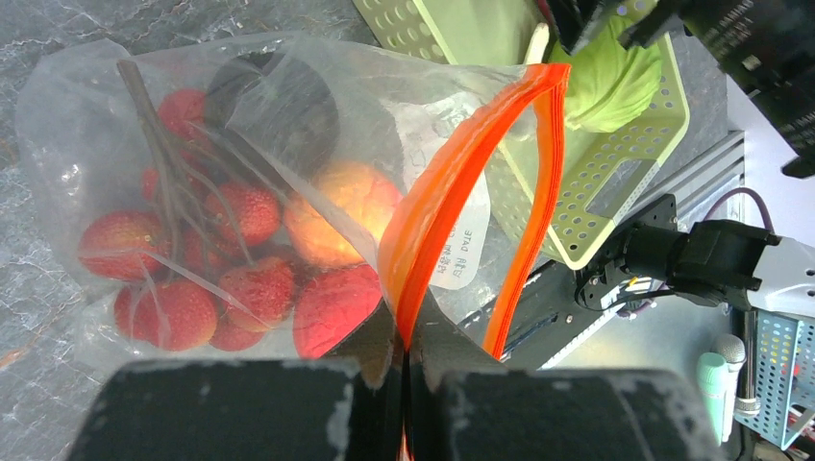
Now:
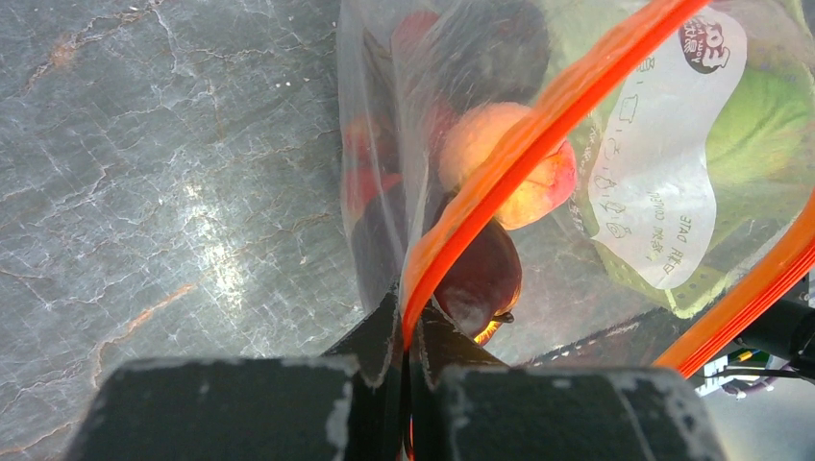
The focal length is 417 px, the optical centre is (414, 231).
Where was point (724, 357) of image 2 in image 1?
[616, 287]
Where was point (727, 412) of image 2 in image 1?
[622, 334]
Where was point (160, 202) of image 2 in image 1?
out of view
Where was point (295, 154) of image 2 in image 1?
[127, 167]
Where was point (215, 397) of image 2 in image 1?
on the gripper
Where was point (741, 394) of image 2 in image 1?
[632, 315]
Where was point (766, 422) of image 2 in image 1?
[653, 333]
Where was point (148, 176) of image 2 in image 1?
out of view
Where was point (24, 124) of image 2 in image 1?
out of view
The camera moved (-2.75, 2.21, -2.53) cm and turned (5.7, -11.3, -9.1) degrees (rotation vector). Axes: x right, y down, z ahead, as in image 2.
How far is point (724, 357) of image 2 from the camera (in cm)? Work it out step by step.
In image 1: (616, 287)
Lens distortion: small
With the camera's turn undone = (616, 287) rotated by (-5.7, 11.3, 9.1) degrees = (719, 384)
Disparity in y = 384 - 357 = 27 px
Pixels from centre = 384 - 231 = 153 px
Depth = (focal length * move down - pixels from centre * move ahead) / disparity = (417 * 2.21 - 153 * (-2.53)) / 27 = (921.57 - (-387.09)) / 27 = 1308.66 / 27 = 48.5 cm
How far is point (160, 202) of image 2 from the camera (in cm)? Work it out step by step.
In image 1: out of view, so can't triangulate
Depth ~ 28.6 cm
